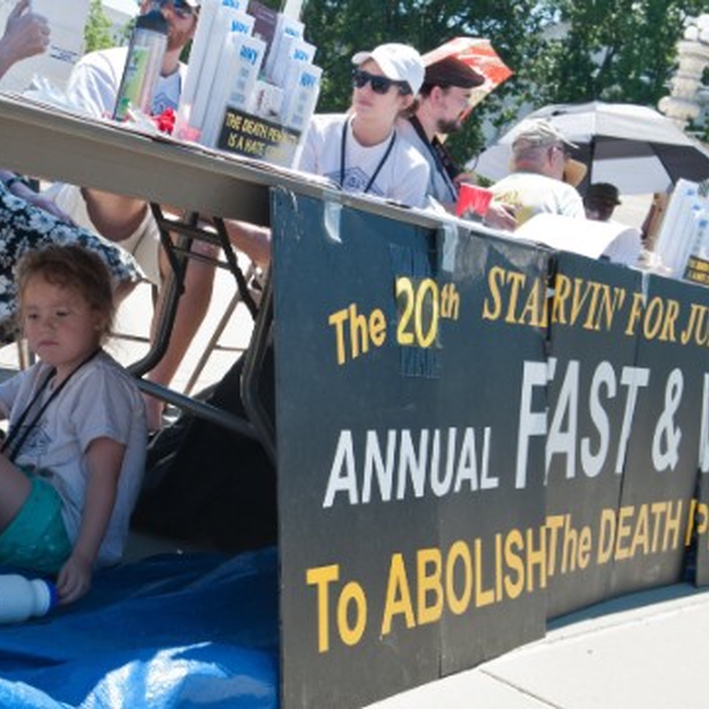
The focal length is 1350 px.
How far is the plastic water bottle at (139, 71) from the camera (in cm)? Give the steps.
Opposite edges: (151, 7), (126, 121)
True size ≈ 25.4 cm
Apparent size = √((151 - 126)² + (121 - 7)²) = 117 px
Distance = focal length × true size / apparent size = 1350 × 25.4 / 117 = 293.1 cm
